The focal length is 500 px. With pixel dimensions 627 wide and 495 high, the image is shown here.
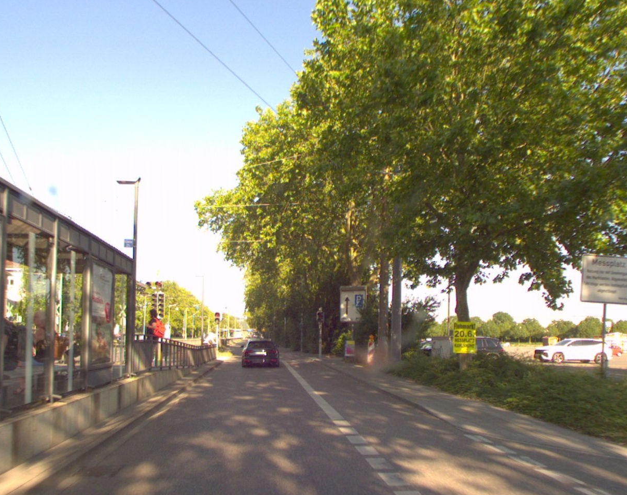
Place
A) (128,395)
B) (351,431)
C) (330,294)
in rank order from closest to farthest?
(351,431)
(128,395)
(330,294)

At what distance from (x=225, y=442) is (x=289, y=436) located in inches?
42.3

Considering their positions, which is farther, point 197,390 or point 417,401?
point 197,390

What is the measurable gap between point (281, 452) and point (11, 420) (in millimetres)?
3468

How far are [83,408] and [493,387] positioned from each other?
10185 millimetres

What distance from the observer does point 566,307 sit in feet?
50.7

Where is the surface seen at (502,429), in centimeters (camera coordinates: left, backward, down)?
(-313, -849, 303)

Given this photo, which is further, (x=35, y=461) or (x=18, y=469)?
(x=35, y=461)

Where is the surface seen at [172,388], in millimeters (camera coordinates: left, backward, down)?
(4116, -13791, 4000)

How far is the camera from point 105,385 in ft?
27.8

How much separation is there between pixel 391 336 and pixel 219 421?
48.1 feet

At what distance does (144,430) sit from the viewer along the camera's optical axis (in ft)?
26.3

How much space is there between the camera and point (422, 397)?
40.4 ft

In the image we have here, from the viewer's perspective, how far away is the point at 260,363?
23142mm

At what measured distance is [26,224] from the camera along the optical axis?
578 centimetres

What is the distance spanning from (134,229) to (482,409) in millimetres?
8694

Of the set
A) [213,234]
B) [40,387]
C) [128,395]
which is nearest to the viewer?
[40,387]

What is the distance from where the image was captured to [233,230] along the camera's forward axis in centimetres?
3084

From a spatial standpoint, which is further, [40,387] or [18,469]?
[40,387]

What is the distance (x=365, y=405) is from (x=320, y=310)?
2368 centimetres

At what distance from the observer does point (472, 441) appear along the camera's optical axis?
7454mm

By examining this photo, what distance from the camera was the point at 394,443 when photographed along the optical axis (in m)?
7.26

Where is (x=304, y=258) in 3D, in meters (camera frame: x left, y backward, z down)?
(0.77, -33.96, 0.83)
